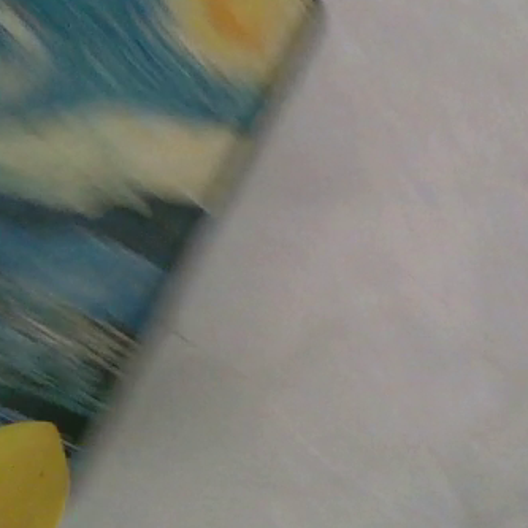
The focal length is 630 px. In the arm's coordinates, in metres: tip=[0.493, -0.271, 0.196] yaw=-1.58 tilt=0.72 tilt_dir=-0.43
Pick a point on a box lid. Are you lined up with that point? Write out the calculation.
Box lid: pixel (8, 186)
Going straight down, the gripper lands at: (206, 384)
Error right in the picture ≈ -0.065 m
Error up in the picture ≈ 0.057 m
Picture right, in the arm's axes = (cos(yaw), sin(yaw)) = (cos(-1.58), sin(-1.58)) = (-0.009, -1.000)
Picture up, in the arm's axes = (-sin(yaw), cos(yaw)) = (1.000, -0.009)
Move = error right · picture right + error up · picture up = -0.065 · (-0.009, -1.000) + 0.057 · (1.000, -0.009) = (0.058, 0.064) m
Target = tip + move = (0.493, -0.271) + (0.058, 0.064) = (0.551, -0.207) m
Distance to move = √(0.058² + 0.064²) = 0.086 m
Lined up (within 0.02 m)? 0.086 ≥ 0.02, so no
